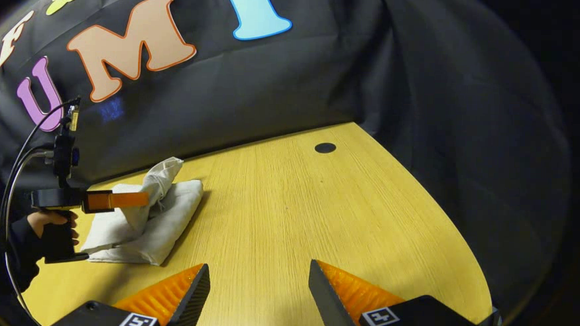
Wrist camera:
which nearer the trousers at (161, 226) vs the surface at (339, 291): the surface at (339, 291)
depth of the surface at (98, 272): 10 inches
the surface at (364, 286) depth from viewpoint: 4 inches
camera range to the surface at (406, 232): 11 inches
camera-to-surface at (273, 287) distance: 9 inches
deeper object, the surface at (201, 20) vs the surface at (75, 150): the surface at (201, 20)
